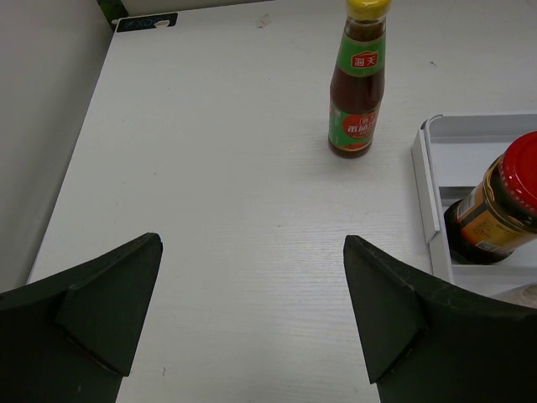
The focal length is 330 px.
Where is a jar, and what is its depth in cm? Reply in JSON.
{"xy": [492, 222], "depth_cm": 24.7}
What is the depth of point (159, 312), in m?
0.356
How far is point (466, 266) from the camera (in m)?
0.311
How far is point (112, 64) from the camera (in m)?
0.541
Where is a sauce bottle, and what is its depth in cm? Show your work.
Location: (357, 87)
Edges: (333, 76), (383, 80)
Apparent size = √((383 - 333)² + (80 - 76)²) = 50 px
True size ≈ 4.6 cm
Distance from the camera = focal length × true size / apparent size = 330 × 4.6 / 50 = 30.4 cm
